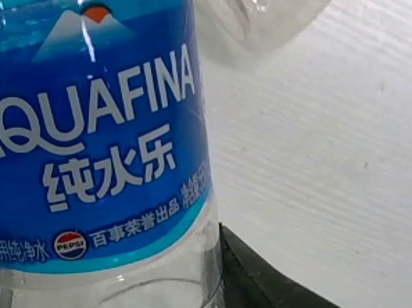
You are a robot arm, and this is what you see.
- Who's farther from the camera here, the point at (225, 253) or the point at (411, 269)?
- The point at (411, 269) is the more distant one.
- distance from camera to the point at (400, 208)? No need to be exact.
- About 31 cm.
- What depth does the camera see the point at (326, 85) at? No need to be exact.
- 30 cm or so.
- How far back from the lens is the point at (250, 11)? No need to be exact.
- 29 cm or so.
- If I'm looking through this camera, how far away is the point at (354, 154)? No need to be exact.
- About 30 cm.
